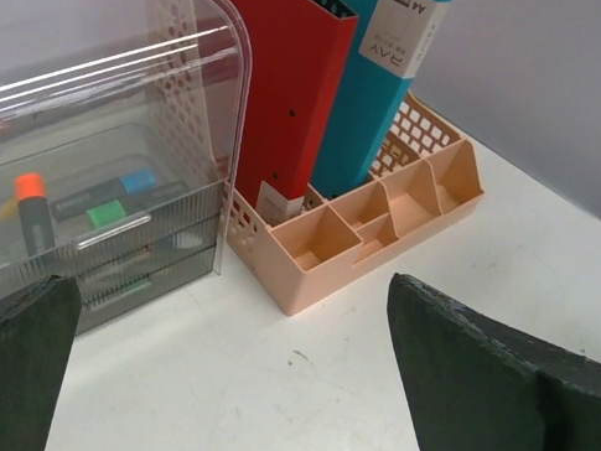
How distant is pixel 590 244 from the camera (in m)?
0.777

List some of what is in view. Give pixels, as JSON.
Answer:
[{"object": "clear drawer box", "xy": [63, 129]}]

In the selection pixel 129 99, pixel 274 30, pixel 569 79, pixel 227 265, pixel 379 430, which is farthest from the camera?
pixel 569 79

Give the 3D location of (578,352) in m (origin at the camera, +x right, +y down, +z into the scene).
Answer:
(0.316, 0.146, 0.658)

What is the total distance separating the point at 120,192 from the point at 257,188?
0.205 meters

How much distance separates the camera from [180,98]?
40.0cm

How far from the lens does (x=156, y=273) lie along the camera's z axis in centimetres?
54.5

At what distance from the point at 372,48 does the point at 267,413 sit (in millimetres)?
383

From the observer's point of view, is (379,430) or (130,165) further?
(379,430)

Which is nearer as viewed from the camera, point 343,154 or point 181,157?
point 181,157

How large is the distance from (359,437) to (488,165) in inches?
19.08

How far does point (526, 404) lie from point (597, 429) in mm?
16

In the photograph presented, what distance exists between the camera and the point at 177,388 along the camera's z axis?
0.532m

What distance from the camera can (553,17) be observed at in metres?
0.786

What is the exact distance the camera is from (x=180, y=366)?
0.546 m

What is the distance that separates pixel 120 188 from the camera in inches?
16.67

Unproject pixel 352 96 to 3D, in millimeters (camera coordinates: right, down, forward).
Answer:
(55, -142, 601)

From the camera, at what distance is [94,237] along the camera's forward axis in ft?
1.425
